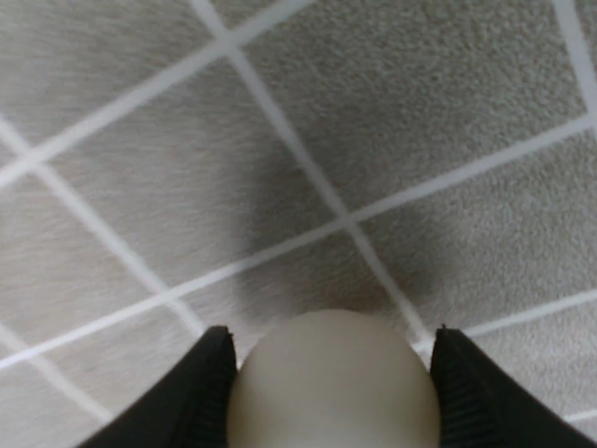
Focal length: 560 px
Question: Tell me the distance from the viewpoint to the point at (137,220).
Answer: About 12.0 cm.

Question: nearer the camera? the point at (161,182) or the point at (393,421)
Answer: The point at (393,421).

Question: Give me the range from the camera to the point at (164,213).
Answer: About 11.8 cm.

Question: the camera and the point at (6,207) more than 5 cm apart?
Answer: Yep.

